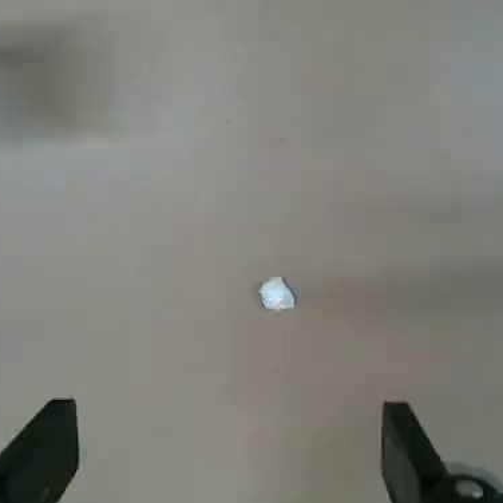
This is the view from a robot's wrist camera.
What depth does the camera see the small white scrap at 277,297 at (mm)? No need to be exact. around 529 mm
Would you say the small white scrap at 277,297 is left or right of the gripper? right
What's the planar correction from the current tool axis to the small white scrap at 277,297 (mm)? 19 mm to the right; 53 mm down
